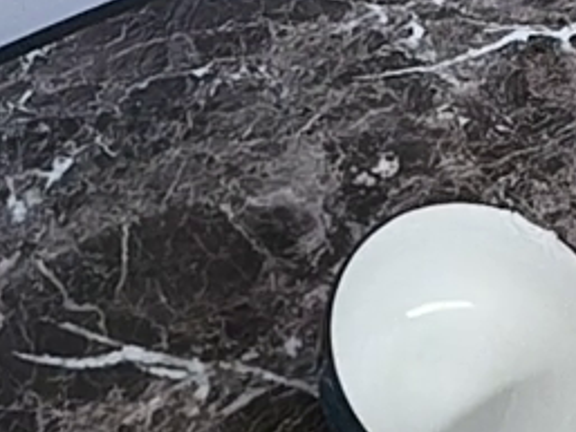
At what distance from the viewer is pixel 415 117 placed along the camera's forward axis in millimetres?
400

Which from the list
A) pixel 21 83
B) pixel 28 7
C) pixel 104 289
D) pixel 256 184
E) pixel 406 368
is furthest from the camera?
pixel 28 7

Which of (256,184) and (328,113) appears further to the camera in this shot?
(328,113)

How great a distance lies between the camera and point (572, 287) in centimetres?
27.7

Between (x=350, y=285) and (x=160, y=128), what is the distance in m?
0.16

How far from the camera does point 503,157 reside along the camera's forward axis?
15.34 inches

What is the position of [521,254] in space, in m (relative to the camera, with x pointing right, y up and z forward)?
(0.090, -0.013, 0.288)

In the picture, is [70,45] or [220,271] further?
[70,45]

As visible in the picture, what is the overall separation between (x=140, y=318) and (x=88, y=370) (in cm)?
3.1

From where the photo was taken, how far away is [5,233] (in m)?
0.34

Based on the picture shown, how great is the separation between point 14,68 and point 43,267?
0.439 ft

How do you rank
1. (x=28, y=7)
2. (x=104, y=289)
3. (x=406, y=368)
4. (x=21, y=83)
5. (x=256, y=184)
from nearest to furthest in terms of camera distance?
1. (x=406, y=368)
2. (x=104, y=289)
3. (x=256, y=184)
4. (x=21, y=83)
5. (x=28, y=7)

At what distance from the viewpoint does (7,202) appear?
13.62 inches

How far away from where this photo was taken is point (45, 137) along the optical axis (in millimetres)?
371

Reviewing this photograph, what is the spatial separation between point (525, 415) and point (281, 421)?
9.6cm

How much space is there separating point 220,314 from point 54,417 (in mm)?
82

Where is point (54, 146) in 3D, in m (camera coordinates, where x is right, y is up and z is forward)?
(-0.114, 0.035, 0.368)

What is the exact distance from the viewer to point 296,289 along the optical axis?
33.2 centimetres

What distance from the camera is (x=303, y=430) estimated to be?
295 mm

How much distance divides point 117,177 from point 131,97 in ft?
0.18

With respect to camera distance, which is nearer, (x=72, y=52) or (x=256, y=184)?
(x=256, y=184)

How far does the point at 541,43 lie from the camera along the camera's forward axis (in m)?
0.45

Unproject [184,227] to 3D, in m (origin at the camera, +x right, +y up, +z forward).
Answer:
(-0.047, -0.005, 0.346)
